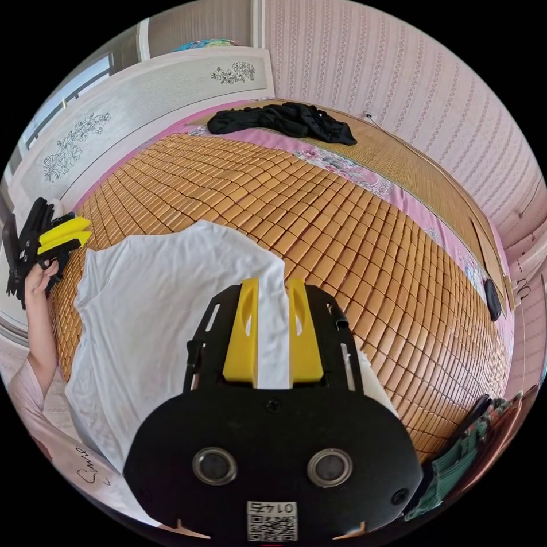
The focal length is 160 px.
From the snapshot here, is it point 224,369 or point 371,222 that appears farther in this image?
point 371,222

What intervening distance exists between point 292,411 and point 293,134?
0.65m

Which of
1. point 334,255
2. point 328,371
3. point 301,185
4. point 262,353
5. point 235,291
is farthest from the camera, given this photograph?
point 301,185

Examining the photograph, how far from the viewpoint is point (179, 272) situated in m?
0.21

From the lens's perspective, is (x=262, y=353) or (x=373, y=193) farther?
(x=373, y=193)

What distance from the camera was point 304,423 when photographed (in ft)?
0.12

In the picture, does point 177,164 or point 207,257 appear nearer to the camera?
point 207,257

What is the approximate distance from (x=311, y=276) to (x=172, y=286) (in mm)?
197

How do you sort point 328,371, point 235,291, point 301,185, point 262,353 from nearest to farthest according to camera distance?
point 328,371 < point 235,291 < point 262,353 < point 301,185

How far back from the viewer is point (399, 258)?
23.9cm

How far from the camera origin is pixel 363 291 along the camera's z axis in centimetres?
21.2

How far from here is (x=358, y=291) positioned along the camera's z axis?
0.21m

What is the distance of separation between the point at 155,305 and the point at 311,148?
1.787 ft

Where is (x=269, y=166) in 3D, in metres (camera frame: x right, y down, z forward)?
(-0.009, -0.252, 0.333)

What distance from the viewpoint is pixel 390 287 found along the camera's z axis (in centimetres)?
21.5

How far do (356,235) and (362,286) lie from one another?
0.09 metres

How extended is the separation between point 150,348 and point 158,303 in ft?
0.21

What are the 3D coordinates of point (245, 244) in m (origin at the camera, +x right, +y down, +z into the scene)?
(-0.039, -0.041, 0.223)

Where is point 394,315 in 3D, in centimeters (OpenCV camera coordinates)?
(18.0, 6.2, 19.6)

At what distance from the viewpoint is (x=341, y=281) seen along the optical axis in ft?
0.71

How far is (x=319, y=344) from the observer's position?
0.07m

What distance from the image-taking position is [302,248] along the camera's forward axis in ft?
0.78

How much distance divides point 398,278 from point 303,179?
0.901 ft
